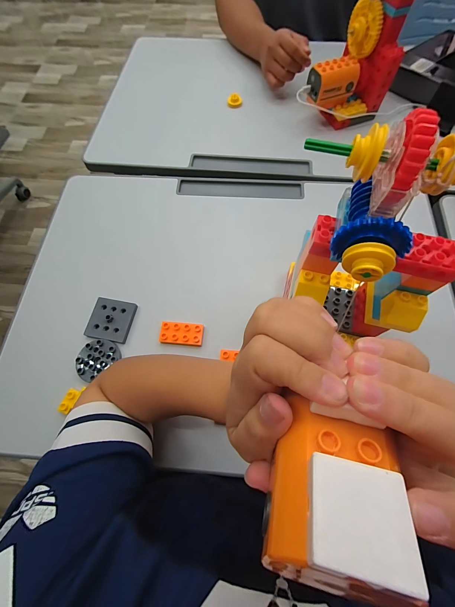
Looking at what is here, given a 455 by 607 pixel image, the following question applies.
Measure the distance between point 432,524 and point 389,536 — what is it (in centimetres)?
1.6

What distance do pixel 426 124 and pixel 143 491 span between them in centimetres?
33.1

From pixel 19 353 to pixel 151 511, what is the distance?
13.47 inches

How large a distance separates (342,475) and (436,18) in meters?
1.408

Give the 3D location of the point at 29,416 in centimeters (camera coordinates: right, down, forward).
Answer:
(-33.2, 18.9, 44.4)

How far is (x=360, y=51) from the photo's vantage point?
1.621 feet

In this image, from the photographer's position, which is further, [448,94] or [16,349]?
[448,94]

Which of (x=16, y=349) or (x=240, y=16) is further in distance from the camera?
(x=240, y=16)

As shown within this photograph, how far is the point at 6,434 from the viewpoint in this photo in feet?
1.337

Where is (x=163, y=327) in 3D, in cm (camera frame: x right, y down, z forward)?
(-9.5, 3.6, 39.4)

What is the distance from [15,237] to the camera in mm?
1144

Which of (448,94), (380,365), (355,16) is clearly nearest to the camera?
(380,365)

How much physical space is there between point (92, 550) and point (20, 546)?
45 mm

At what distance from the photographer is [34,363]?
1.441 ft

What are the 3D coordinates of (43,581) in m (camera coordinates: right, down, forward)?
(-0.109, 0.165, 0.157)

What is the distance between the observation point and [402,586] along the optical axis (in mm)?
75

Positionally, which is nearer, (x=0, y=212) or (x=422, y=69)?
(x=422, y=69)

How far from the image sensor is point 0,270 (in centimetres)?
112.4

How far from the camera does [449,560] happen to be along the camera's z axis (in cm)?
19.6

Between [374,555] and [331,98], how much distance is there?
2.167 ft

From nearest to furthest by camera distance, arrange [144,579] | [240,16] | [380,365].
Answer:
[380,365] → [144,579] → [240,16]

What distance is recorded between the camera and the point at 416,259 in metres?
0.227

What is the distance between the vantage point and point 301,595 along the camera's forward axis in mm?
185
